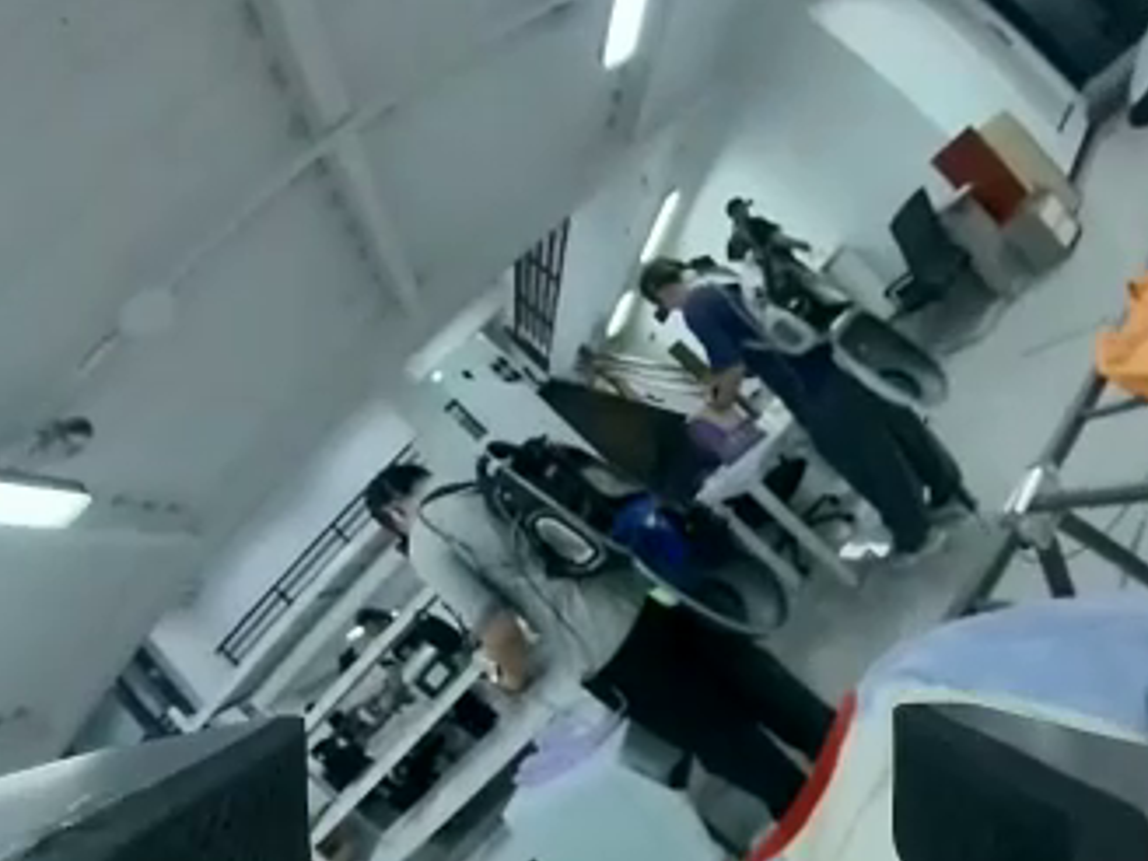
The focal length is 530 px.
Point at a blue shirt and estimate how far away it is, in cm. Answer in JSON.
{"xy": [729, 337], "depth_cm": 198.8}
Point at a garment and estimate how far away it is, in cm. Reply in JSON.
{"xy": [691, 680], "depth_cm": 130.6}
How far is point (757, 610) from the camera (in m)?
1.295
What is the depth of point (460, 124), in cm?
227.0
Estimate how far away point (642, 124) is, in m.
3.312
